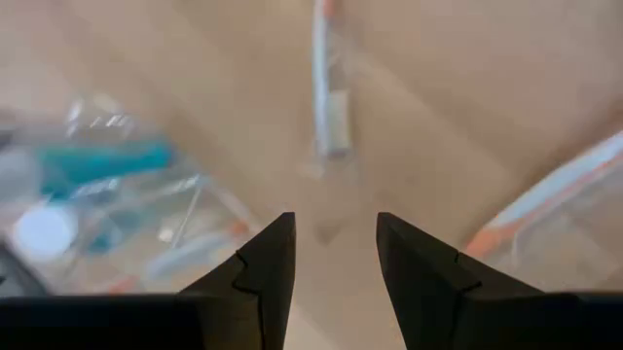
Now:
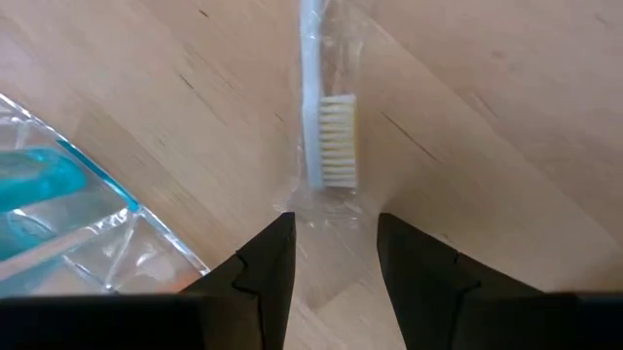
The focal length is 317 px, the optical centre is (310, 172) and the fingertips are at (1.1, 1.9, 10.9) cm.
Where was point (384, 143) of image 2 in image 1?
[366, 123]
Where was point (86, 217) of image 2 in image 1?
[168, 181]
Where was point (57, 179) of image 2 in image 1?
[150, 157]
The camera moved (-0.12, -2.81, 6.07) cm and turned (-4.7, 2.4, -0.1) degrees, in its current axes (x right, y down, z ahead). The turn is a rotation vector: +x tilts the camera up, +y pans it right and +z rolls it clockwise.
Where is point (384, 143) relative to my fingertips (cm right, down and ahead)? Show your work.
In image 1: (366, 123)
Lens distortion: small
Without the rotation = (366, 123) rotated by (4.7, -2.4, 0.1) degrees = (353, 96)
Parallax in y = 96 - 143 = -47 px
Pixels from centre = 96 - 172 = -76 px
Depth = (focal length · move down - pixels from centre · move ahead) / parallax = (317 · (-2.81) - (-76) · 6.07) / (-47) = (-890.77 - (-461.32)) / (-47) = -429.45 / (-47) = 9.1 cm
Right of the camera = (x - centre x) · depth / focal length = (384 - 310) · 9.1 / 317 = 2.1 cm
Down from the camera = (y - centre y) · depth / focal length = (143 - 172) · 9.1 / 317 = -0.8 cm
From the fingertips = (right, down, depth) - fingertips = (2.1, -0.8, 9.1) - (1.1, 1.9, 10.9) = (1.0, -2.7, -1.8) cm
Between the fingers? no
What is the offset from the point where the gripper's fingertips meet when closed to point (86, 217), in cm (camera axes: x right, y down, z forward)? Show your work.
In image 1: (168, 181)
Lens distortion: small
Without the rotation = (168, 181) rotated by (4.7, -2.4, 0.1) degrees = (152, 155)
Parallax in x = 152 - 86 = 66 px
Pixels from centre = 152 - 310 = -158 px
Depth = (focal length · move right - pixels from centre · move ahead) / parallax = (317 · (-0.12) - (-158) · 6.07) / 66 = (-38.04 - (-959.06)) / 66 = 921.02 / 66 = 14.0 cm
Right of the camera = (x - centre x) · depth / focal length = (86 - 310) · 14.0 / 317 = -9.9 cm
Down from the camera = (y - centre y) · depth / focal length = (217 - 172) · 14.0 / 317 = 2.0 cm
From the fingertips = (right, down, depth) - fingertips = (-9.9, 2.0, 14.0) - (1.1, 1.9, 10.9) = (-11.0, 0.1, 3.1) cm
Between the fingers? no
